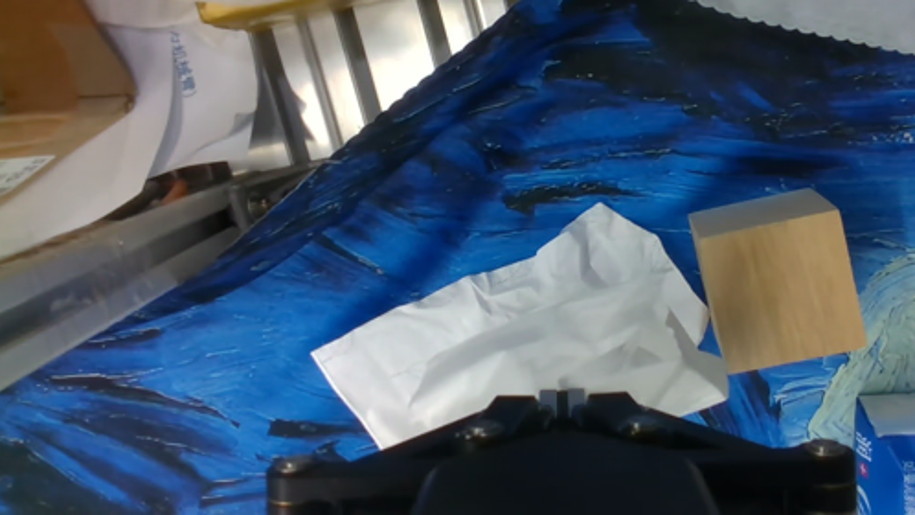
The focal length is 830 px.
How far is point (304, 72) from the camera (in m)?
0.399
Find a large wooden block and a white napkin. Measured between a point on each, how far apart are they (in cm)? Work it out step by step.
Large wooden block: at (768, 240), depth ≈ 34.2 cm
White napkin: at (581, 319), depth ≈ 40.0 cm
Difference across the image ≈ 8.8 cm
Depth difference = 40.0 − 34.2 = 5.8 cm
Straight-line distance = √(difference across the image² + depth difference²) = √(8.8² + 5.8²) = 10.5 cm
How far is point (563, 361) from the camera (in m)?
0.403
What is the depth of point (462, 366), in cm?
40.7
